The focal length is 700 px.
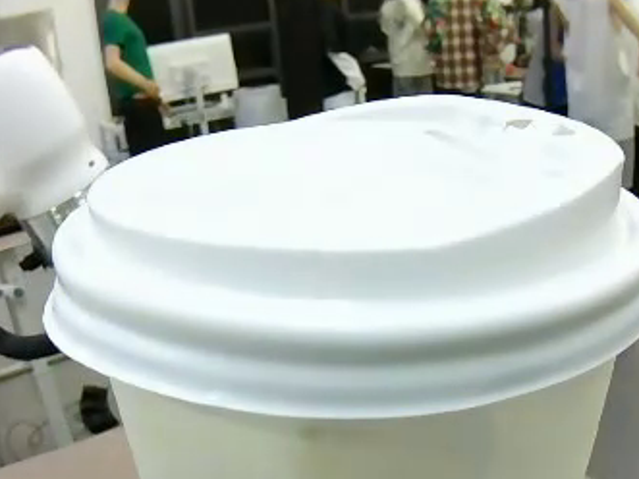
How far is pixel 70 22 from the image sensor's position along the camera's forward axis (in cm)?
586.8

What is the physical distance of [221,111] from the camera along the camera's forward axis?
211.01 inches

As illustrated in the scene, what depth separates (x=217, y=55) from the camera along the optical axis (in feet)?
16.729

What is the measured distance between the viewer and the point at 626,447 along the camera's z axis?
2.175m

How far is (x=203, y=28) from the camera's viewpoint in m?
6.360

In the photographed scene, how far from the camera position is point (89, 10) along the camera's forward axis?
5.930 m
